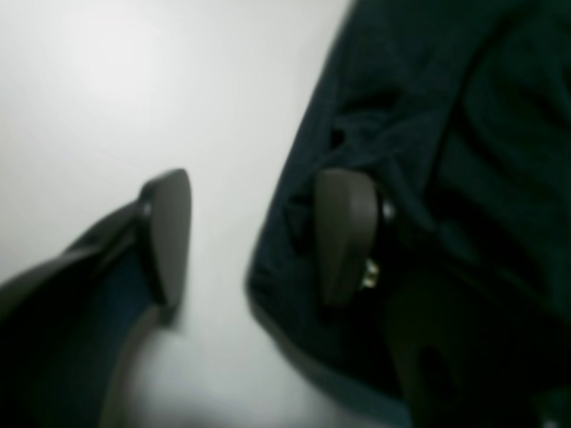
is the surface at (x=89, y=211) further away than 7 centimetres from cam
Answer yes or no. Yes.
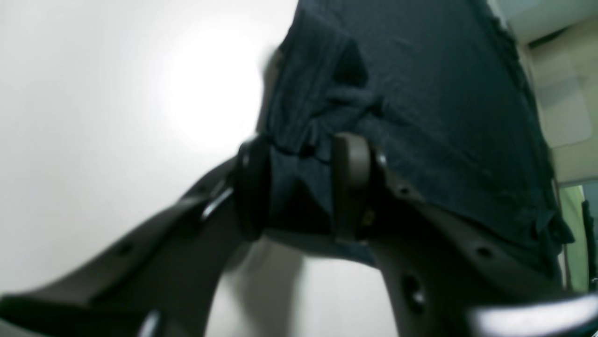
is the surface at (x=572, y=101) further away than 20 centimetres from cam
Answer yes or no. Yes.
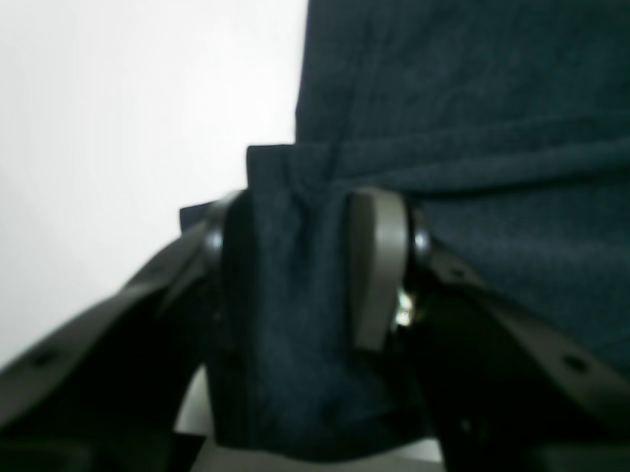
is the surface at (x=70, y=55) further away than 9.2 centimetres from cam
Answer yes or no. Yes.
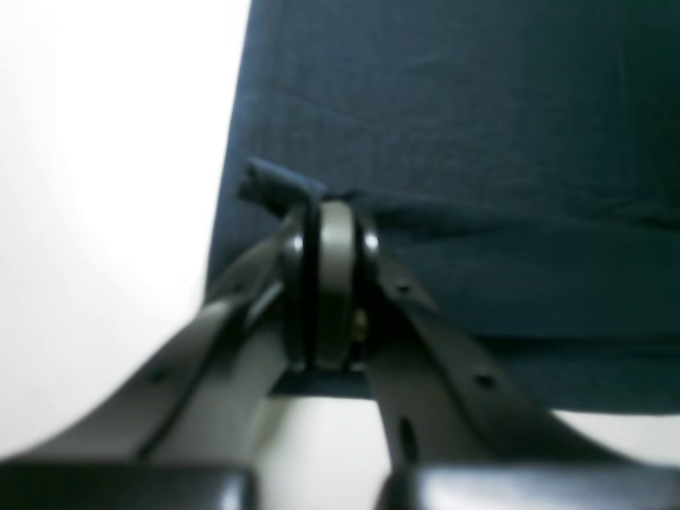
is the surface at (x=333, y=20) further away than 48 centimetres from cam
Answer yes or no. No.
